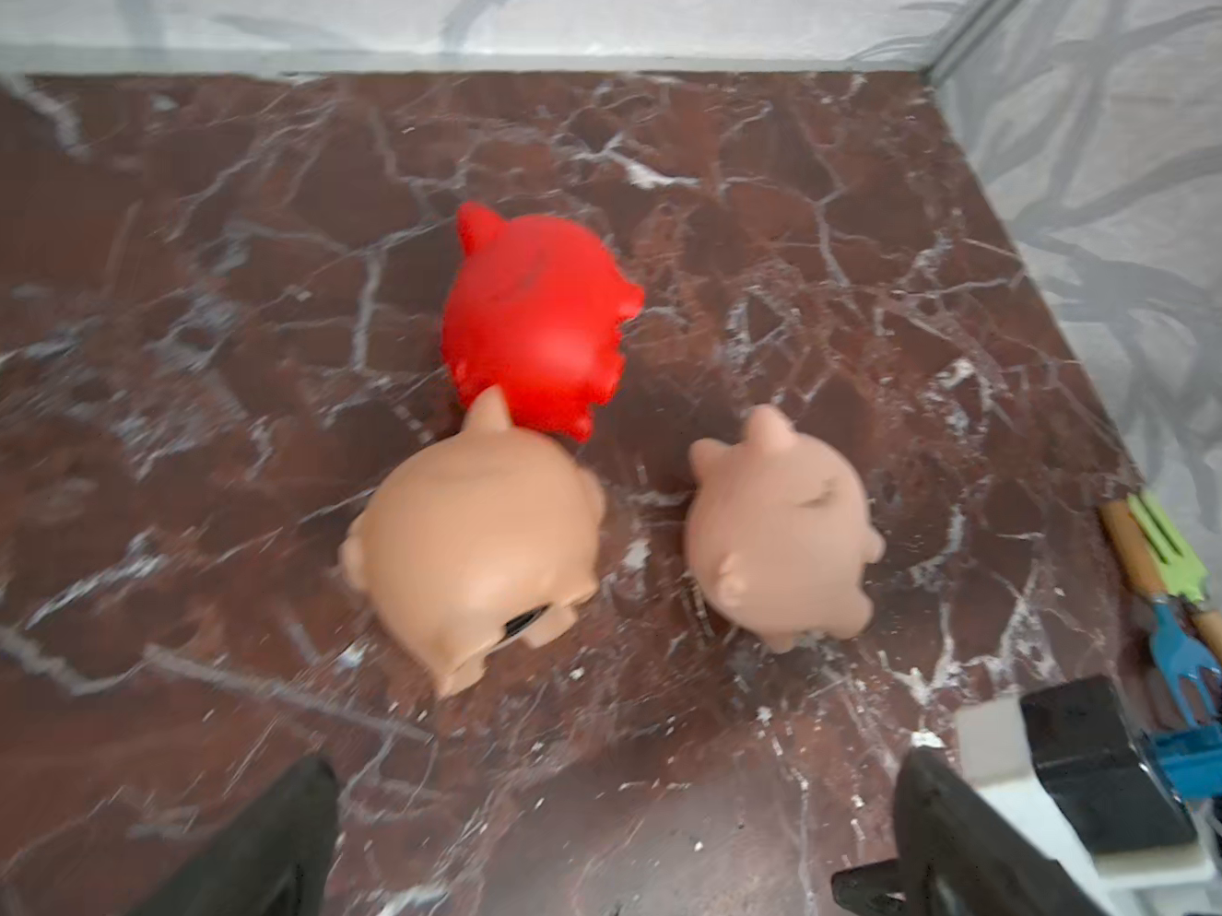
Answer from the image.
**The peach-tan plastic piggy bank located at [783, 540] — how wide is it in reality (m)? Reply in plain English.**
The span of the peach-tan plastic piggy bank located at [783, 540] from edge to edge is 0.109 m.

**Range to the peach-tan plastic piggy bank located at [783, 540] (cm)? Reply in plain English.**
The distance between the lens and the peach-tan plastic piggy bank located at [783, 540] is 33.5 cm.

